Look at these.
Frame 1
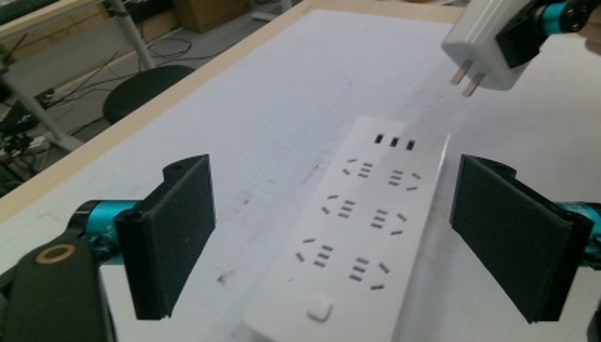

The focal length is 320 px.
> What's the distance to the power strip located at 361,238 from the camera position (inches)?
8.7 in
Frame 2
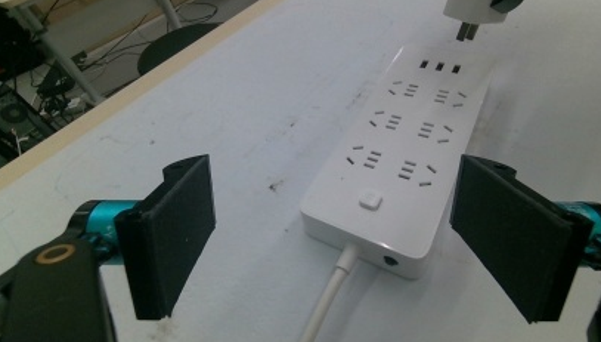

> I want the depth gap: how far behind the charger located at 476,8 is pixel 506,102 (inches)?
3.0 in
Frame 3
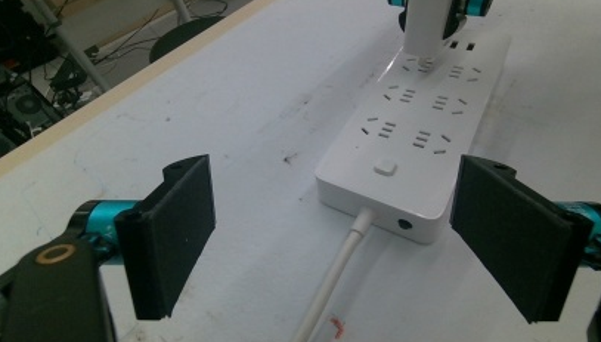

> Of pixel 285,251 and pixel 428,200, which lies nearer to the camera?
pixel 428,200
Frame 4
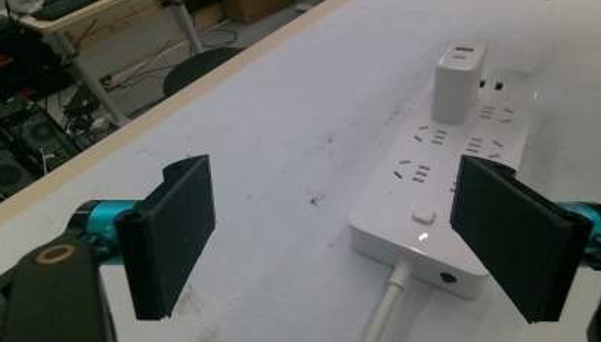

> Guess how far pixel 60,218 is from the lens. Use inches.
12.2 in
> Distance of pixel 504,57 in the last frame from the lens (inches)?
14.1 in
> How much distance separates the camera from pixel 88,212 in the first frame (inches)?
3.2 in
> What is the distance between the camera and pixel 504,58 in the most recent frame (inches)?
14.1 in
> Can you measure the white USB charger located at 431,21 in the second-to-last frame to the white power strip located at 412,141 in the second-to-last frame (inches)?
3.5 in
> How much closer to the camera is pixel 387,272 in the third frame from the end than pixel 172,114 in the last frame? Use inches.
8.0 in
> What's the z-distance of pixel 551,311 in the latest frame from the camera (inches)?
2.7 in
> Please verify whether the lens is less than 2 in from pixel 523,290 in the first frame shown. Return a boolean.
false
